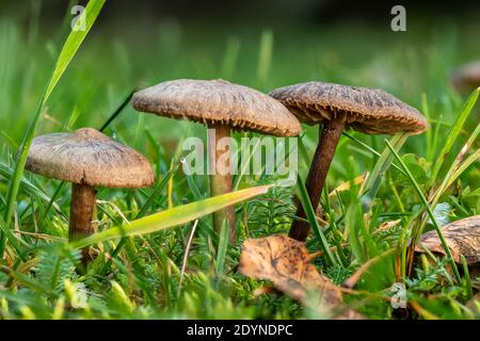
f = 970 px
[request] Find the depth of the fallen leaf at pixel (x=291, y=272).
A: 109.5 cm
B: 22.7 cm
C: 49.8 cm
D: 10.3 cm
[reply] B: 22.7 cm
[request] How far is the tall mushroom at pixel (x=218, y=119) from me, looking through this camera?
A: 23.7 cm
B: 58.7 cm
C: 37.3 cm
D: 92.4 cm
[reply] A: 23.7 cm
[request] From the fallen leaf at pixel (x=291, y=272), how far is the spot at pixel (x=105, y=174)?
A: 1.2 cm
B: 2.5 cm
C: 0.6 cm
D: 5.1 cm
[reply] D: 5.1 cm
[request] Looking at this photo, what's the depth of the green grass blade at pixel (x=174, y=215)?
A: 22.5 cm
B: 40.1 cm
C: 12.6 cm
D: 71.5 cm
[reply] A: 22.5 cm
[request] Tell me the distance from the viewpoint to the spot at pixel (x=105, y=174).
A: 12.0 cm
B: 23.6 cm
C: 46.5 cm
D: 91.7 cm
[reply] B: 23.6 cm
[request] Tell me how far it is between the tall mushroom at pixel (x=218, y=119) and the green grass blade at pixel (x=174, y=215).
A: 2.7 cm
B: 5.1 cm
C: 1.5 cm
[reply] A: 2.7 cm
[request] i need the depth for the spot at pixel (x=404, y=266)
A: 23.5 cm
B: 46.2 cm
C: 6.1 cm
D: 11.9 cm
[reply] A: 23.5 cm
